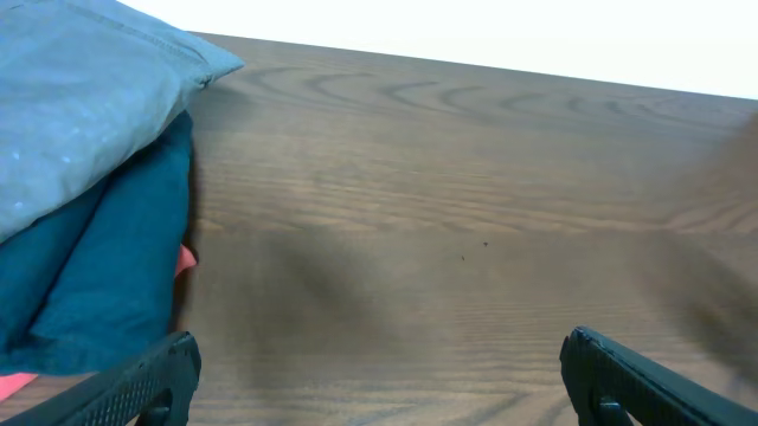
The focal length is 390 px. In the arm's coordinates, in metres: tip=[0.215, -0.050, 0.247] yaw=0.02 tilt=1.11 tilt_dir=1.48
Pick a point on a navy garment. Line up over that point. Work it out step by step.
Navy garment: at (113, 260)
Going straight down, the gripper lands: below the image
Error right in the image ≈ -0.159 m
Error up in the image ≈ 0.111 m
Image right, in the arm's axes = (cos(yaw), sin(yaw)) = (cos(0.02), sin(0.02)) = (1.000, 0.020)
Image up, in the arm's axes = (-sin(yaw), cos(yaw)) = (-0.020, 1.000)
Move = error right × image right + error up × image up = -0.159 × (1.000, 0.020) + 0.111 × (-0.020, 1.000) = (-0.161, 0.108) m
New position = tip + move = (0.215, -0.050) + (-0.161, 0.108) = (0.054, 0.058) m
Length of the move = √((-0.161)² + 0.108²) = 0.194 m
Lined up already (within 0.02 m)? 0.194 ≥ 0.02, so no
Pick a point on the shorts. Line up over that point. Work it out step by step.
Shorts: at (83, 108)
Going straight down, the gripper lands: below the image
Error right in the image ≈ -0.191 m
Error up in the image ≈ 0.194 m
Image right, in the arm's axes = (cos(yaw), sin(yaw)) = (cos(0.02), sin(0.02)) = (1.000, 0.020)
Image up, in the arm's axes = (-sin(yaw), cos(yaw)) = (-0.020, 1.000)
Move = error right × image right + error up × image up = -0.191 × (1.000, 0.020) + 0.194 × (-0.020, 1.000) = (-0.195, 0.190) m
New position = tip + move = (0.215, -0.050) + (-0.195, 0.190) = (0.020, 0.140) m
Length of the move = √((-0.195)² + 0.190²) = 0.272 m
Lined up already (within 0.02 m)? 0.272 ≥ 0.02, so no
